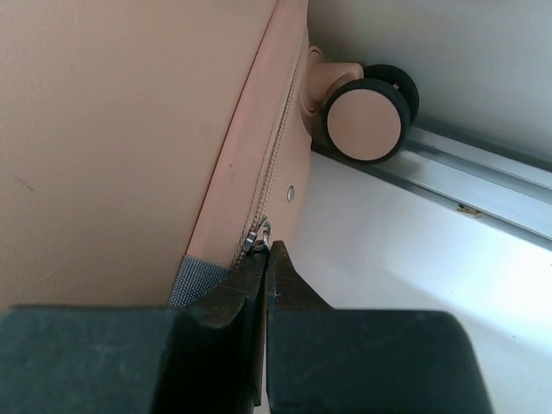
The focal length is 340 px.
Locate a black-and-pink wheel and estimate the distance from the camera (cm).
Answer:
(366, 121), 19.2 cm

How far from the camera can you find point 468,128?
0.223m

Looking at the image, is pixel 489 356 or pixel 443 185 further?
pixel 443 185

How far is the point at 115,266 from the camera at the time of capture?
8.6 centimetres

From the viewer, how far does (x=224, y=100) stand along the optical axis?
0.114 m

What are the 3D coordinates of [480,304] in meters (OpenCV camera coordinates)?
(0.114, 0.055, 0.188)

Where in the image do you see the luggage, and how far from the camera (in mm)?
(112, 129), 82 mm

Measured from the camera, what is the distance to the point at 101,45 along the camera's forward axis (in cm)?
7.6

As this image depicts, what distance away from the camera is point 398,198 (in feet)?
0.727

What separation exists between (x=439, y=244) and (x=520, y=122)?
0.282 ft

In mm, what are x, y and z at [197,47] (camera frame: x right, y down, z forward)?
(-24, -48, 101)

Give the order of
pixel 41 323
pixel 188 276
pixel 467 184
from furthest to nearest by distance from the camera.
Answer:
pixel 467 184, pixel 188 276, pixel 41 323

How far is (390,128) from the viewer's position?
0.617 feet

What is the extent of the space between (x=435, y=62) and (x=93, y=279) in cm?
20.7

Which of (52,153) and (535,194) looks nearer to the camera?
(52,153)

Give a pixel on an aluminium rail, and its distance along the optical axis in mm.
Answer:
(483, 185), 210 mm

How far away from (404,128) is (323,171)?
0.072 meters

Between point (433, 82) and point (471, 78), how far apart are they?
2.3 centimetres

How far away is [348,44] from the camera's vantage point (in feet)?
0.725

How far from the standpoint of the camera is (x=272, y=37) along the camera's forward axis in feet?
0.423
